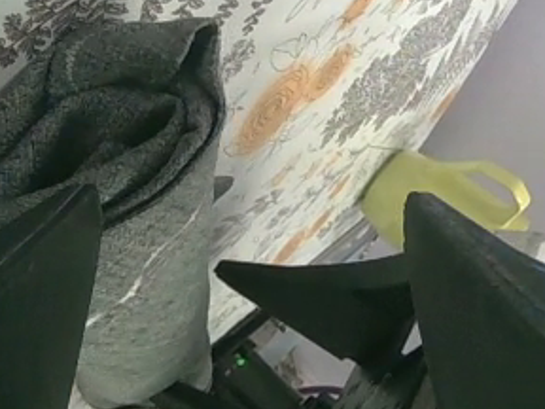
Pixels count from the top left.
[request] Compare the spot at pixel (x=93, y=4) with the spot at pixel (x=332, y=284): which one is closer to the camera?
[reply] spot at pixel (x=93, y=4)
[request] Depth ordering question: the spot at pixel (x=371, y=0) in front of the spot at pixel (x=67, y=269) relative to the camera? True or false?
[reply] False
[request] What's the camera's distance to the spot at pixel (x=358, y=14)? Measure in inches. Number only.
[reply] 11.8
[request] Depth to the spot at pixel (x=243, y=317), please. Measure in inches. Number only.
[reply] 21.4
